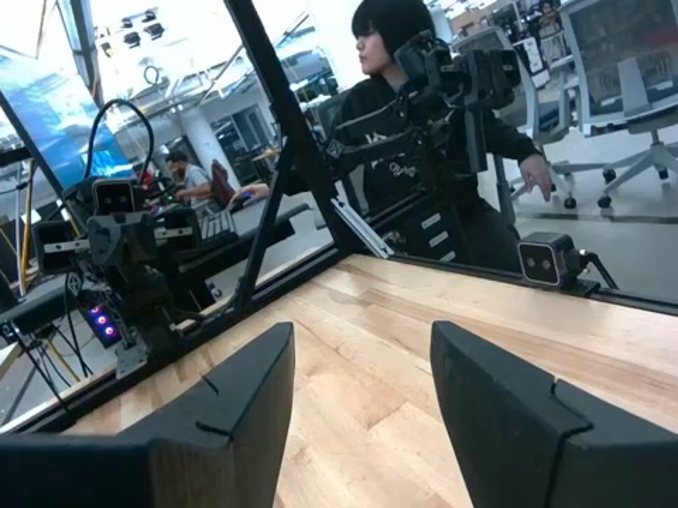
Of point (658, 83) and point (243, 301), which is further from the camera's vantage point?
point (658, 83)

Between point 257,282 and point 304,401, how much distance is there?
380mm

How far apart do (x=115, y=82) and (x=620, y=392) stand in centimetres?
429.3

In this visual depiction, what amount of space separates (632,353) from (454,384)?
12.58 inches

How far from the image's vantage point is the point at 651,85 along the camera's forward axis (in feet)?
6.88

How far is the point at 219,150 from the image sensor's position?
402.5 cm

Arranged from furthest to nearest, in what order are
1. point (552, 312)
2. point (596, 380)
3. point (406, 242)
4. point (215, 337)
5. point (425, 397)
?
point (406, 242)
point (215, 337)
point (552, 312)
point (425, 397)
point (596, 380)

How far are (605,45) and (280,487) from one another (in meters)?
2.41

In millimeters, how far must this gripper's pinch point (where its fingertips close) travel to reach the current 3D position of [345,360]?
407

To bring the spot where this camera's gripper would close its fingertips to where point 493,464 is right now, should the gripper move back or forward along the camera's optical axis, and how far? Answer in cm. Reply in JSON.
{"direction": "back", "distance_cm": 3.2}

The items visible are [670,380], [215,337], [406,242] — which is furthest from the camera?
[406,242]

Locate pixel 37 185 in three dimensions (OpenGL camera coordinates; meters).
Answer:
(-0.642, 0.146, -0.946)

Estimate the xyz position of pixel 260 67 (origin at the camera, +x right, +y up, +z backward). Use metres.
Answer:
(-0.127, 0.301, -0.734)

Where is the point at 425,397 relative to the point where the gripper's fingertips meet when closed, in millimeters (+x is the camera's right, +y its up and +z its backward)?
(68, -103, -284)

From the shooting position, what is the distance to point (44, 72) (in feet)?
3.79

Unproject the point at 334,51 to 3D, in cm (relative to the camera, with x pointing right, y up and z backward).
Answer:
(-4.3, 166.2, -375.8)

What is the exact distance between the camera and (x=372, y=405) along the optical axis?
1.359 feet

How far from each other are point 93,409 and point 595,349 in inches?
25.94

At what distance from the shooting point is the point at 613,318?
1.267ft

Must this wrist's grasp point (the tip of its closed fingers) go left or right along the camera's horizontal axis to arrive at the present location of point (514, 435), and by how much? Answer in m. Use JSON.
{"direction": "right", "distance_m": 0.021}

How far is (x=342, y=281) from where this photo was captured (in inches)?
28.79

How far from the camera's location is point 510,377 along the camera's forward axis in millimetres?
77

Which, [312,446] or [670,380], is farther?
[312,446]

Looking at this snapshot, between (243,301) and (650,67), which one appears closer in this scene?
(243,301)

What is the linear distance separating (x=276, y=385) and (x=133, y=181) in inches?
22.59

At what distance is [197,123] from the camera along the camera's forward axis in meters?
3.92

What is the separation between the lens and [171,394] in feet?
1.99
